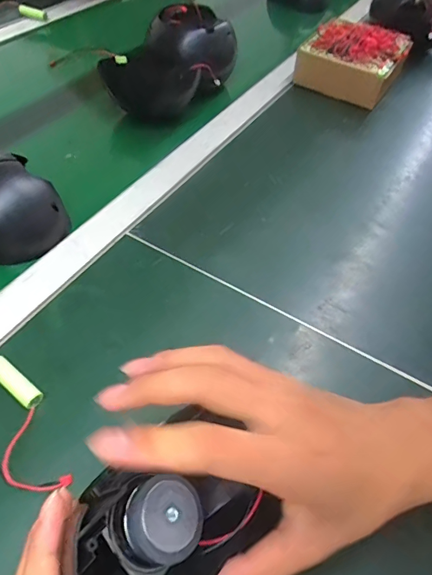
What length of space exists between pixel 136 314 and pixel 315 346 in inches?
6.43

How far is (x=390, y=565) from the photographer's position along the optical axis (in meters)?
0.274

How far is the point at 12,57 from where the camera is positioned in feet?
2.589

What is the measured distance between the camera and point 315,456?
20.3 centimetres

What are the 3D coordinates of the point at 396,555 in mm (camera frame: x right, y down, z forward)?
(115, 171, 276)

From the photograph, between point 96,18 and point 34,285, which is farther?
point 96,18

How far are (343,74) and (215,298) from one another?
0.435m

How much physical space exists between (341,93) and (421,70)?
37.5 centimetres

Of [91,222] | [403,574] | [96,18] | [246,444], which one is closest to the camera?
[246,444]

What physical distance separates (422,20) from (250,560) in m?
0.884

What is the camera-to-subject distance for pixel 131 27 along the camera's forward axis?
38.48 inches

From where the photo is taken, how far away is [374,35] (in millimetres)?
664

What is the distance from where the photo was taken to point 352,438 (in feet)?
0.710

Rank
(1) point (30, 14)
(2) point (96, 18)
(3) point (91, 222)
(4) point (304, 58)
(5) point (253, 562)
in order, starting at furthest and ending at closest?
(2) point (96, 18), (1) point (30, 14), (4) point (304, 58), (3) point (91, 222), (5) point (253, 562)

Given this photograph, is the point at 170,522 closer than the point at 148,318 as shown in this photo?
Yes

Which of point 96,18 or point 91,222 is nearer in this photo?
point 91,222

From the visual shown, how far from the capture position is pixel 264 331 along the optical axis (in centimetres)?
39.0

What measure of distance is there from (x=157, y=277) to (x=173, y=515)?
227mm

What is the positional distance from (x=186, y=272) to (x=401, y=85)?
2.727ft

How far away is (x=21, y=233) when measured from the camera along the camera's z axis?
0.421 metres

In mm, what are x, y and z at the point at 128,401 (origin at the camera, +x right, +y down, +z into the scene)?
(-43, 56, 211)

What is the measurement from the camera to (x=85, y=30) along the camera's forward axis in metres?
0.969

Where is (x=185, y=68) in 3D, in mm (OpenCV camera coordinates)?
(-38, -269, 531)
